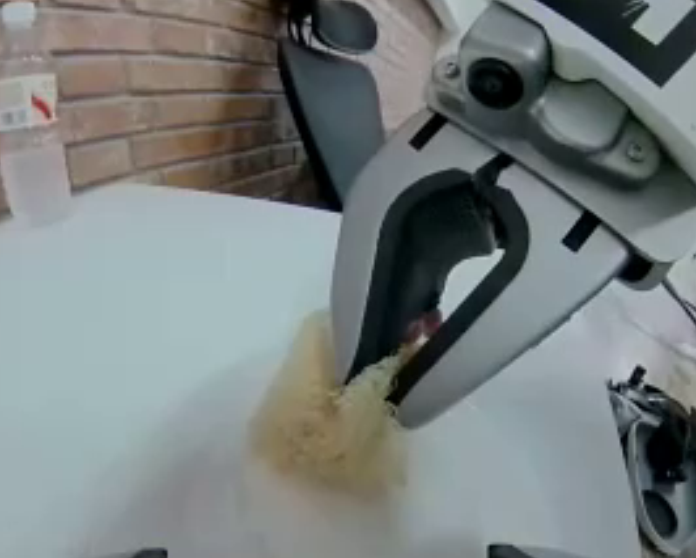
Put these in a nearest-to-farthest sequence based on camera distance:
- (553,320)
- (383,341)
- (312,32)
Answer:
(553,320)
(383,341)
(312,32)

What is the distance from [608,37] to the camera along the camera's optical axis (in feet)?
0.307

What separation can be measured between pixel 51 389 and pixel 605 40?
25.5 cm

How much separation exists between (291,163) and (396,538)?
1.021m

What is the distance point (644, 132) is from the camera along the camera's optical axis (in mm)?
101

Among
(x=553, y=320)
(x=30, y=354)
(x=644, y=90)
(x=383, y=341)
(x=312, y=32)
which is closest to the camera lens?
(x=644, y=90)

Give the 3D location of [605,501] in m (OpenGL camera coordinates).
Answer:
(0.111, -0.089, -0.133)

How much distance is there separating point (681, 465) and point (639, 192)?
1418mm

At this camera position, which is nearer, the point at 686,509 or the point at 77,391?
the point at 77,391

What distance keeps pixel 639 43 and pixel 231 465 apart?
191 millimetres

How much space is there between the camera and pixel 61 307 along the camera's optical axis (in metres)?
0.229

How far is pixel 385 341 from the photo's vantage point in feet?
0.480

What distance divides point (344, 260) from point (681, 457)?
1.430 m

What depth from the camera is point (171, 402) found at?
165 millimetres

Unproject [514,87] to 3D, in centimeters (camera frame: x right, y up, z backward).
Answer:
(4.9, 5.8, -11.1)

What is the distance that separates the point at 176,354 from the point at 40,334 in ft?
0.310

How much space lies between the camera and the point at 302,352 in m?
0.160

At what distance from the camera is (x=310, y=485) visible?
5.11 inches

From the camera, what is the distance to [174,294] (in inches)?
10.06

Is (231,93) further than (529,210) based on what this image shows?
Yes

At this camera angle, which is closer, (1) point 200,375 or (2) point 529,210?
(2) point 529,210

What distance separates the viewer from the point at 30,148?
12.77 inches

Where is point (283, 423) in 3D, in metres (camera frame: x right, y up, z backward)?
(-0.024, -0.054, -0.142)
